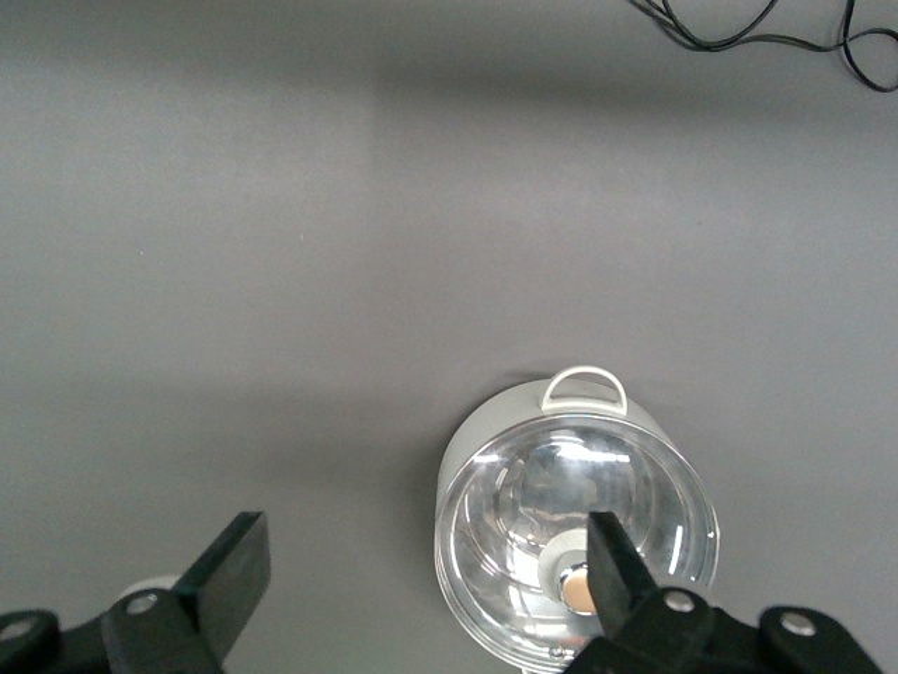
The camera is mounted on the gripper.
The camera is fifty-six centimetres above the table.
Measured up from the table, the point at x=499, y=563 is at five centimetres.
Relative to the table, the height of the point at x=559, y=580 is nineteen centimetres.
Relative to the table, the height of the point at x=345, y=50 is zero centimetres.
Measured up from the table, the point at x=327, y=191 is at zero centimetres.
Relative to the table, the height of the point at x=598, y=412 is twelve centimetres.
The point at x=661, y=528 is seven centimetres above the table.
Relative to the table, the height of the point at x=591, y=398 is eleven centimetres.
